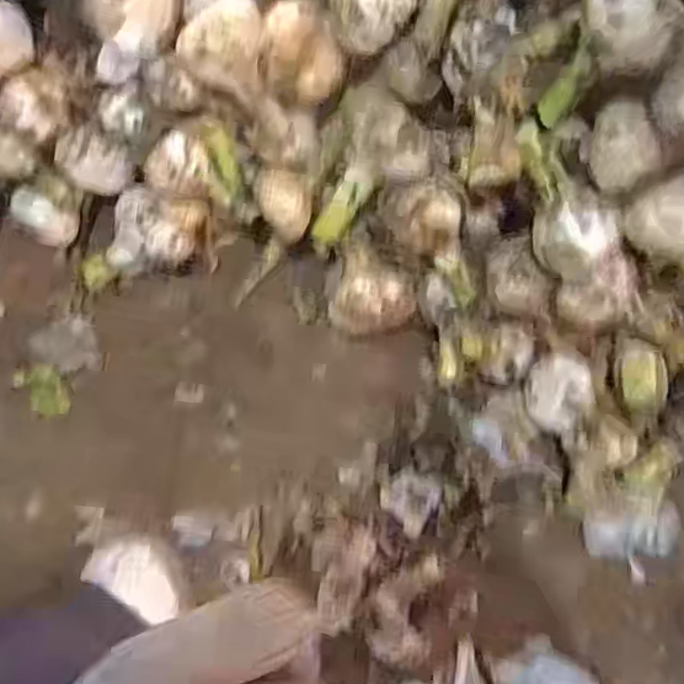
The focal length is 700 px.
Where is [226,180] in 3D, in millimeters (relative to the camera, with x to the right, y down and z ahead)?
(-79, -111, 480)

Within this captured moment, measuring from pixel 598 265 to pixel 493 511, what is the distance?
22.3cm

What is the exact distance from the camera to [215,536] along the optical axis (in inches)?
21.80

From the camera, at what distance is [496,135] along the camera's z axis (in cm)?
42.2

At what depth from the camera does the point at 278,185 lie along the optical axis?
1.587 feet

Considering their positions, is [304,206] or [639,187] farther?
[304,206]

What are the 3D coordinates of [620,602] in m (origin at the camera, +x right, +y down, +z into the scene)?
(0.218, 0.204, 0.546)

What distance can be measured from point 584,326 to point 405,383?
0.501ft

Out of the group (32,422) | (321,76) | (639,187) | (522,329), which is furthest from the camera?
(32,422)

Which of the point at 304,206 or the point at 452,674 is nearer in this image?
the point at 304,206

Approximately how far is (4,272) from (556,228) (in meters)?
0.426

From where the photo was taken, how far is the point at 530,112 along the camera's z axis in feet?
1.413

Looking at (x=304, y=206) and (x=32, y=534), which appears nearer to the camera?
(x=304, y=206)

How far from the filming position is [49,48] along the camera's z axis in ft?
1.592

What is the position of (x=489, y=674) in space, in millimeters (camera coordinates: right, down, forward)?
(116, 263, 550)

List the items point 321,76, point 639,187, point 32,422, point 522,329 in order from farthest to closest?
point 32,422, point 522,329, point 321,76, point 639,187

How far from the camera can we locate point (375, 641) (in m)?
0.553

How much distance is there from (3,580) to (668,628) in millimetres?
544

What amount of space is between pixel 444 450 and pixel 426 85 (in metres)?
0.271

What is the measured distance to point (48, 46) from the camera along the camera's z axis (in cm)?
48.4

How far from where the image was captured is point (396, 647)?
54.9 centimetres

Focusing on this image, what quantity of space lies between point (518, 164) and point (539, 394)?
0.559 ft

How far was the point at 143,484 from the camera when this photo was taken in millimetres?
570
